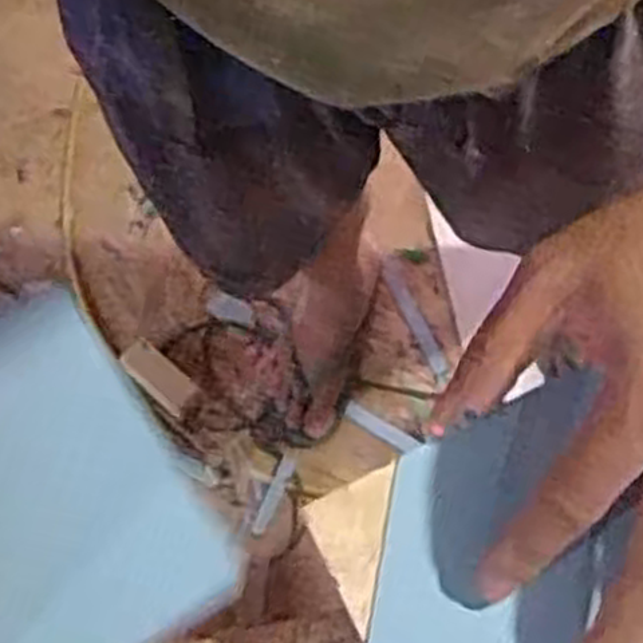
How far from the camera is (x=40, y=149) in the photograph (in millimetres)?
1290

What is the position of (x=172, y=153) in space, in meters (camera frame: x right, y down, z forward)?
(-0.103, -0.116, 0.699)

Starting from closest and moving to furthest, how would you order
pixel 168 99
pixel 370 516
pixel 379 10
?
1. pixel 379 10
2. pixel 370 516
3. pixel 168 99

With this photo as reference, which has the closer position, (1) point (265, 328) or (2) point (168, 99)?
(2) point (168, 99)

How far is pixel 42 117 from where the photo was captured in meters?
1.302

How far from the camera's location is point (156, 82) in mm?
674

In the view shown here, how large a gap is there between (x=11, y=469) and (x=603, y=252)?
0.218 meters

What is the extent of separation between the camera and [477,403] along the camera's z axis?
14.05 inches

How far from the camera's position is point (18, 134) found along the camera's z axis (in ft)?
4.245

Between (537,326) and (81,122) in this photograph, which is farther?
(81,122)

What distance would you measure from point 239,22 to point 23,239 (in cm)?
96.9

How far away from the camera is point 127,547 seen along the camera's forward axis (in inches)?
13.94

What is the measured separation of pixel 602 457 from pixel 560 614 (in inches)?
2.65

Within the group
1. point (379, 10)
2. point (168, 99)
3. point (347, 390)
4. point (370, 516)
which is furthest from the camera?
point (347, 390)

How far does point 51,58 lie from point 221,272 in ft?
2.274

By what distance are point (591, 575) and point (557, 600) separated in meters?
0.015

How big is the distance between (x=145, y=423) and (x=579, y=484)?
151 millimetres

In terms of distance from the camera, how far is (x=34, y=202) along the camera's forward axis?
1279mm

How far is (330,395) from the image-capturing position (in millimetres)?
1229

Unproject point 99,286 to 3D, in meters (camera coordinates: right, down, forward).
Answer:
(-0.277, -0.045, 1.274)

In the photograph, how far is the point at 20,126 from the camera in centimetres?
129.5

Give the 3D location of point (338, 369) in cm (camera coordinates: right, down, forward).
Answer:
(2.0, 5.7, 123.6)

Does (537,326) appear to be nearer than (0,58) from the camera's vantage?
Yes
